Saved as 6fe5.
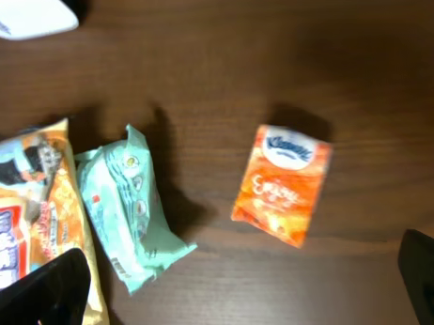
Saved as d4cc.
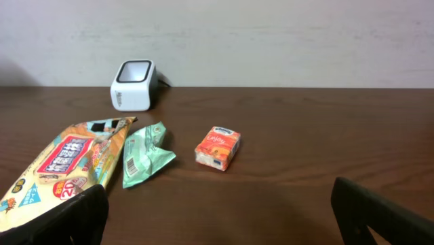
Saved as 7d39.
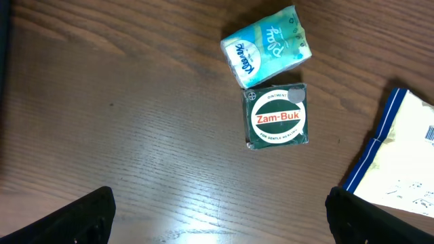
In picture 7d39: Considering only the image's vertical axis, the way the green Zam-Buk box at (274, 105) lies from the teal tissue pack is down.
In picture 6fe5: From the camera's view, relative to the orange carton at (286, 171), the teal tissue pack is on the left.
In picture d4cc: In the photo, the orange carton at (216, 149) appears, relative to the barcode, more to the right.
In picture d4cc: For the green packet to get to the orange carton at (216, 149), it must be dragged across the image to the right.
